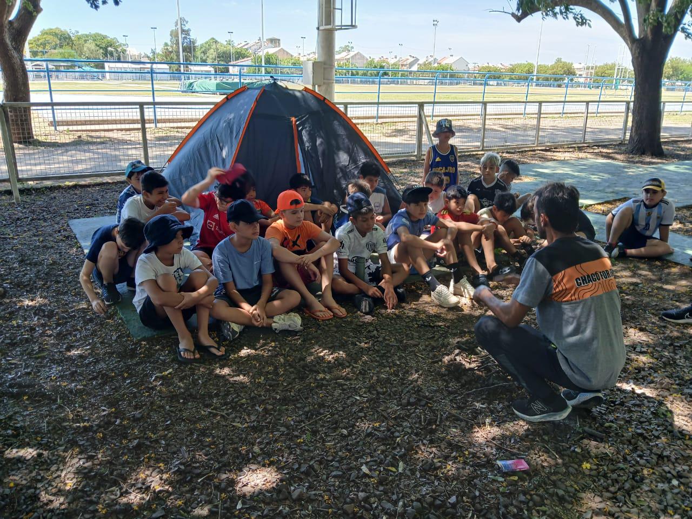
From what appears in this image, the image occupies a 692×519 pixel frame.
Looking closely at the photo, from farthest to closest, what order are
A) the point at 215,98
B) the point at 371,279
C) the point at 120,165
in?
the point at 215,98 > the point at 120,165 > the point at 371,279

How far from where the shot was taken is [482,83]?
77.6 ft

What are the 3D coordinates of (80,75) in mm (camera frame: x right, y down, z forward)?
(-8311, -5758, 16656)

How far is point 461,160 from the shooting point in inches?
467

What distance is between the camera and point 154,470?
2.69m

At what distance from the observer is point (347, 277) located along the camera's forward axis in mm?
4719

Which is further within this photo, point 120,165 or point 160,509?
point 120,165

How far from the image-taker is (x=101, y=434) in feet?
9.64

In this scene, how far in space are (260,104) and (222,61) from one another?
68888 millimetres

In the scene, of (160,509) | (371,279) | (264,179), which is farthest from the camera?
(264,179)

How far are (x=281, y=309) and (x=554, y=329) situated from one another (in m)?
2.10

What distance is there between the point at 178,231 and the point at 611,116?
2045 cm

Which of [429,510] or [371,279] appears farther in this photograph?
[371,279]

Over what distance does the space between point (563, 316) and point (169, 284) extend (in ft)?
8.29

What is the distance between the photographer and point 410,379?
3.52 metres

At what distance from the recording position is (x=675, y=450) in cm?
287

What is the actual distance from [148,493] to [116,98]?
2037 centimetres

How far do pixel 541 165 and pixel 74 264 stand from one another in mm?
9257

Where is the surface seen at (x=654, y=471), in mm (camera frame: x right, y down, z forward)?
(1569, 1079, 2709)

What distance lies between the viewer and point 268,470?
271cm

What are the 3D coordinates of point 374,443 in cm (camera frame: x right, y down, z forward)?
(16, 101, 292)

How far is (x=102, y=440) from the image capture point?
2893 mm

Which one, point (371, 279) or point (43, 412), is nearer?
point (43, 412)
